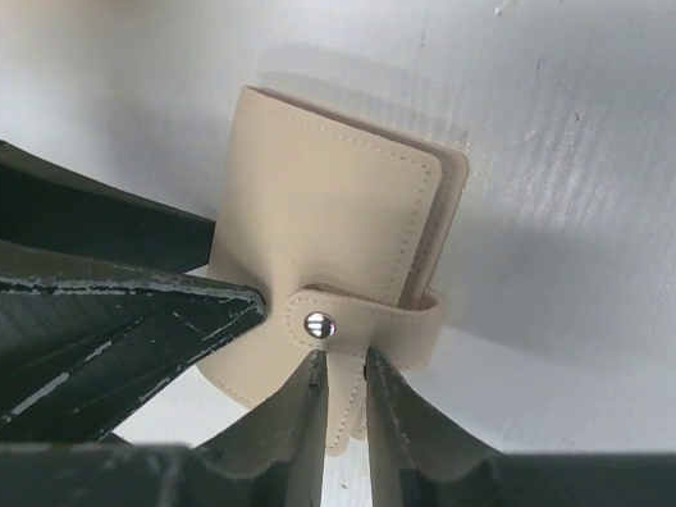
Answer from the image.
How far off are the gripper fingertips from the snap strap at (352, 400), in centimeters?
1.9 cm
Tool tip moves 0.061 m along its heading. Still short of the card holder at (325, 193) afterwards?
No
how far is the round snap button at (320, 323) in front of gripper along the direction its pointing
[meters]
0.011 m
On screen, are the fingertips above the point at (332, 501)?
Yes
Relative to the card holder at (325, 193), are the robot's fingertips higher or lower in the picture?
Lower
